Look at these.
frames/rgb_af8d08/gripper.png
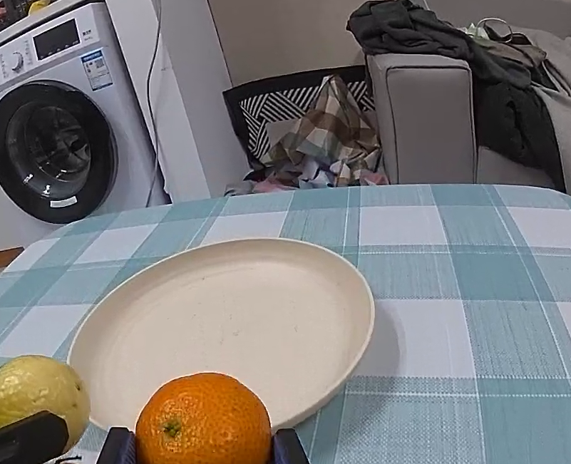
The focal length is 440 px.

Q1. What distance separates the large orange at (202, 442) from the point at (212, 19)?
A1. Roughly 166.1 centimeters

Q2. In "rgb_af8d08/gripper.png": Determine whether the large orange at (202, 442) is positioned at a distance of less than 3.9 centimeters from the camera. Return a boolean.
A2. False

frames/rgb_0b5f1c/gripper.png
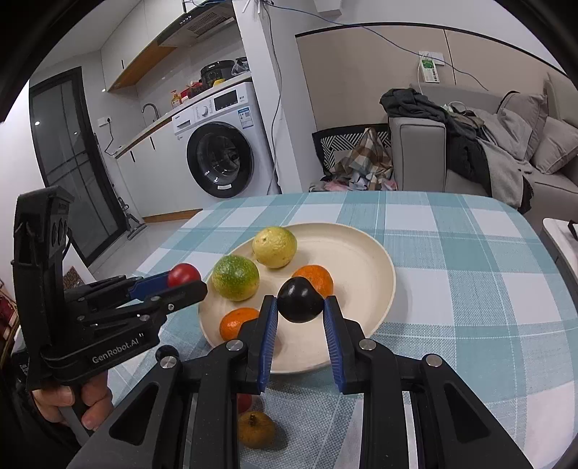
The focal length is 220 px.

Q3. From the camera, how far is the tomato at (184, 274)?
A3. Roughly 16.8 centimeters

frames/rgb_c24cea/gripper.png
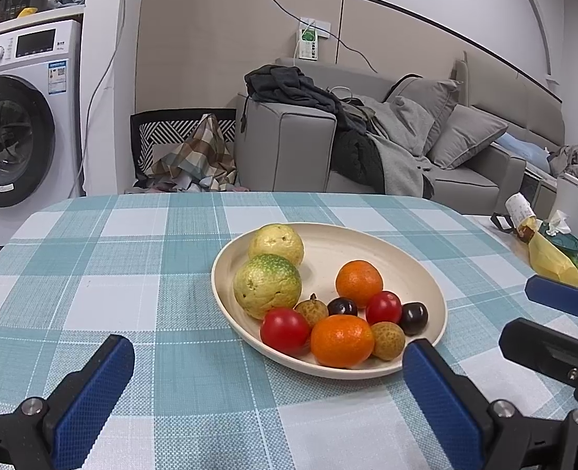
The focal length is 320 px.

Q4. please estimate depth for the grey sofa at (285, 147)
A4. Roughly 92.9 centimeters

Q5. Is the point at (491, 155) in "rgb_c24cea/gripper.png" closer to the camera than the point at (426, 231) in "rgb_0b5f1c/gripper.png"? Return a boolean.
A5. False

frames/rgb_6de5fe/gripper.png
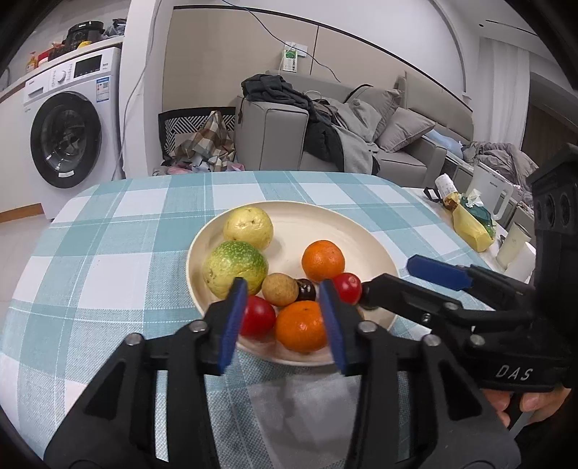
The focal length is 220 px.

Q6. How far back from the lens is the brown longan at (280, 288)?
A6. Roughly 15.4 centimeters

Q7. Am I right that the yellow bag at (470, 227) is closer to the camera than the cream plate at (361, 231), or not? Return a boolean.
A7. False

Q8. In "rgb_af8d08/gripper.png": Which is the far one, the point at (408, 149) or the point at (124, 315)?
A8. The point at (408, 149)

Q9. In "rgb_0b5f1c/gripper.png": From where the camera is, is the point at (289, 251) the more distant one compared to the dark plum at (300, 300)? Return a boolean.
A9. True

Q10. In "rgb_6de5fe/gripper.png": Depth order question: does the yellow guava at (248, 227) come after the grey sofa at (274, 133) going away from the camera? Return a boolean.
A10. False

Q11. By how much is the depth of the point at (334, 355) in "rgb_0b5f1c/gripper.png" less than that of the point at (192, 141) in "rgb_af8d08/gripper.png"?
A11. 112.1 centimeters

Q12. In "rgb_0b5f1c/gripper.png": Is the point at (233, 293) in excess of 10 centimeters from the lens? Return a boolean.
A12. True

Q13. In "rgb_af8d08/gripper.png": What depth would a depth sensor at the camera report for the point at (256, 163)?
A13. Roughly 172.1 centimeters

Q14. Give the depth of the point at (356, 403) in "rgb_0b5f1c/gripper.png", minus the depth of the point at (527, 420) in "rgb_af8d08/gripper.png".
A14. -6.1 centimeters

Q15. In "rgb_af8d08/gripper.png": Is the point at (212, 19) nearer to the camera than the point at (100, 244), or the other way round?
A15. The point at (100, 244)

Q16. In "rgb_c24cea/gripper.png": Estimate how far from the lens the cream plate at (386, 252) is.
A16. Roughly 32.1 centimeters

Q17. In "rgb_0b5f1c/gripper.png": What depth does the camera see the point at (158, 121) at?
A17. Roughly 115.8 centimeters

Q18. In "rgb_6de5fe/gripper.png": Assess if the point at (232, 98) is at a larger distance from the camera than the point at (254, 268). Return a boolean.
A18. True

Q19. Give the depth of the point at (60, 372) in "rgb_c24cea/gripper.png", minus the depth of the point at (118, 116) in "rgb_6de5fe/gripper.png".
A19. -56.0 centimeters

